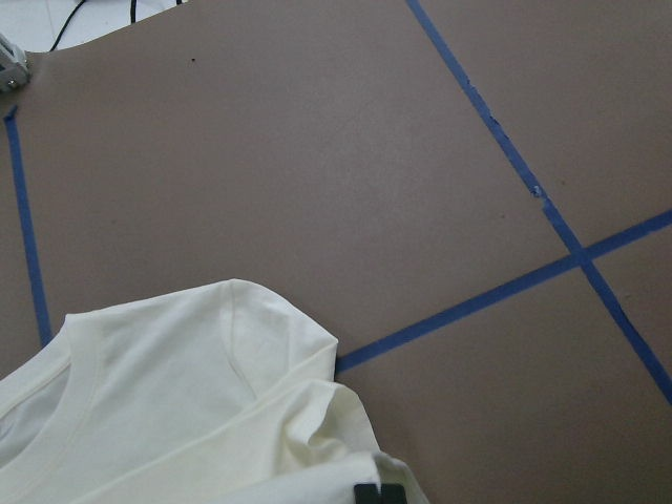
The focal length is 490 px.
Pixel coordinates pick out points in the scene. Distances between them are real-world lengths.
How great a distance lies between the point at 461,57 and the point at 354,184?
156mm

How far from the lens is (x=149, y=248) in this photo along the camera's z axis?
15.67 inches

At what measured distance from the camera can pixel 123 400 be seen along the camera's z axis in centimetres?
35.3

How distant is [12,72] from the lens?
0.460m

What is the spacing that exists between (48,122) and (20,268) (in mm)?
148

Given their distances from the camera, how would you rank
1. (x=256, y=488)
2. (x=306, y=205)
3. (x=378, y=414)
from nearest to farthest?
(x=256, y=488) < (x=378, y=414) < (x=306, y=205)

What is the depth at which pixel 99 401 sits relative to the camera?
0.354 meters

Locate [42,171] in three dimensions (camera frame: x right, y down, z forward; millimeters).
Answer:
(-268, -72, 441)

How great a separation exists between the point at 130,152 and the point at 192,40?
13.4 centimetres

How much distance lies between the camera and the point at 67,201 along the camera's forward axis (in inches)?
16.73

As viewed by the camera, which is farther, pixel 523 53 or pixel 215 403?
pixel 523 53

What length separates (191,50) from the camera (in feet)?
1.552

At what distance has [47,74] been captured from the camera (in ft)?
1.590

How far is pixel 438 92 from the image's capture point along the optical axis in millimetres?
420

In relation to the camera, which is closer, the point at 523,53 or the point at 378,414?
the point at 378,414

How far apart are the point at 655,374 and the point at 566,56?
26.9cm

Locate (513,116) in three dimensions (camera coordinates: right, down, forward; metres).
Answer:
(0.146, -0.111, 0.402)

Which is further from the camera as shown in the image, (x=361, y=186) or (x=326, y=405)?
(x=361, y=186)

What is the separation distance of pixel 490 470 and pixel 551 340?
0.096 metres

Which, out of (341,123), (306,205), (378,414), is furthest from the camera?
(341,123)

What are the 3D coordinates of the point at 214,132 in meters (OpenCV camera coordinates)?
(-0.109, -0.105, 0.433)

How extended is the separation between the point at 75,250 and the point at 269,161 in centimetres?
17.9

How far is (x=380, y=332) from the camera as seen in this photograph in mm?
350
